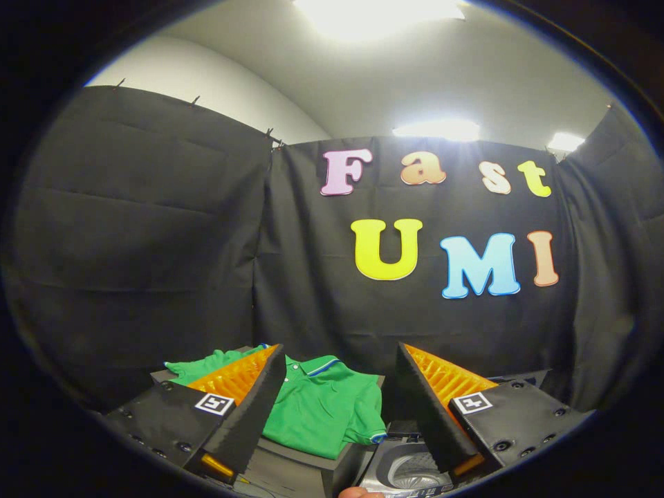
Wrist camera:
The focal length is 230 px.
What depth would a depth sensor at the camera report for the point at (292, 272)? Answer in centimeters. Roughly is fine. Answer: About 103 centimeters.
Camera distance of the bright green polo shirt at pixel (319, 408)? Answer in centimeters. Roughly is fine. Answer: About 26 centimeters.
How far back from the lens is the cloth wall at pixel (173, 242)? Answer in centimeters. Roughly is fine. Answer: About 73 centimeters.
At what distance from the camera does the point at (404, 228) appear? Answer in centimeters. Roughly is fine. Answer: About 100 centimeters.
